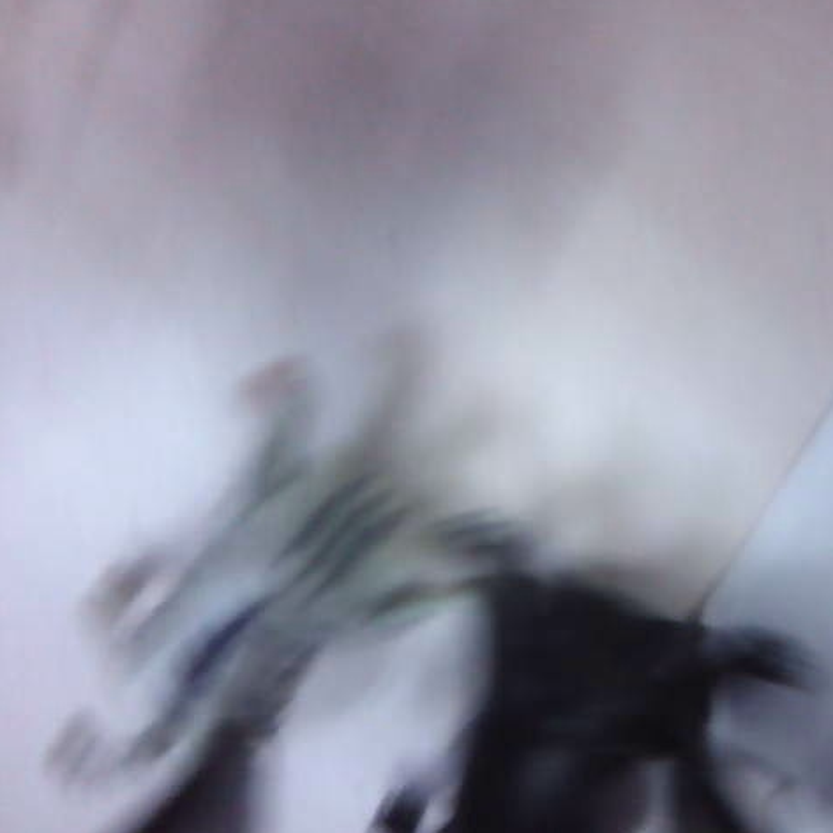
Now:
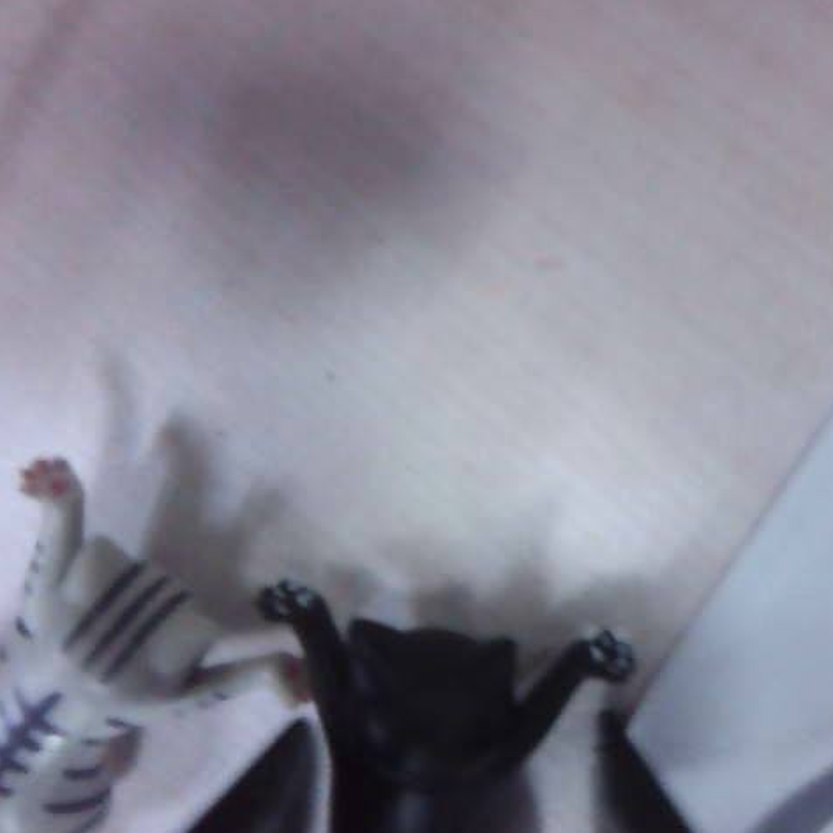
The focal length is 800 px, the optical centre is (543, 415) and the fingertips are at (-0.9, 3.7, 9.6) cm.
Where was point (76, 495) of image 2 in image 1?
[297, 402]
